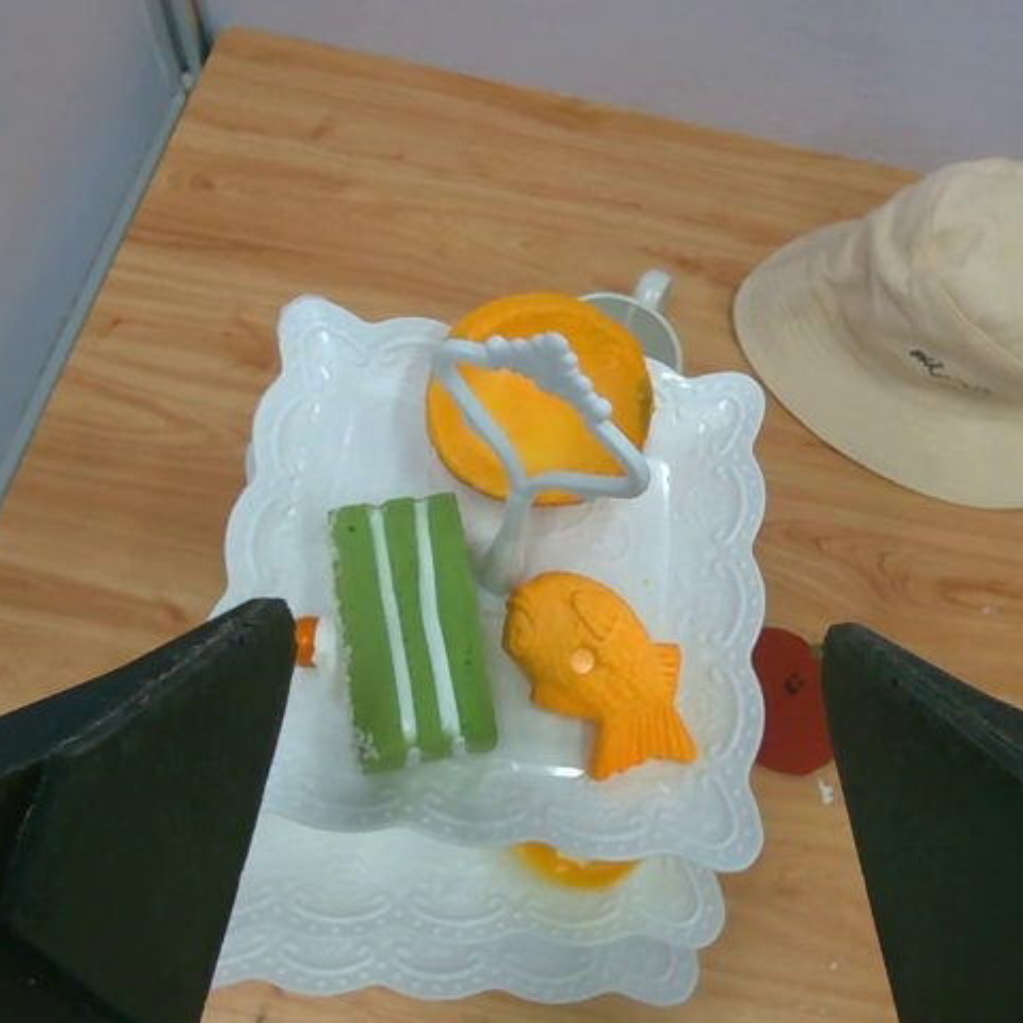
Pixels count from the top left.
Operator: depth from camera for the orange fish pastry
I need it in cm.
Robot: 23.7
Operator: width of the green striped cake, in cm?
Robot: 3.4
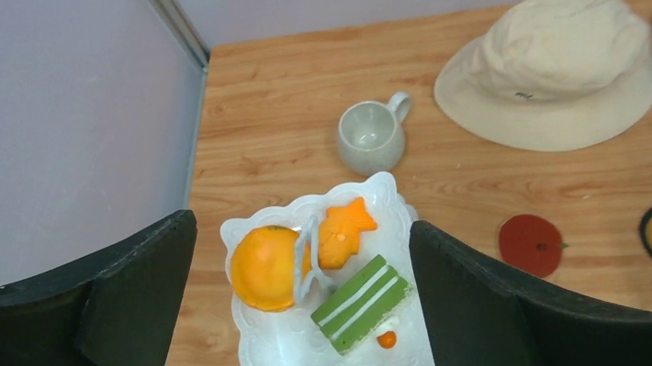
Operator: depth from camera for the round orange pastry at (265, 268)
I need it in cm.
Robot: 27.6
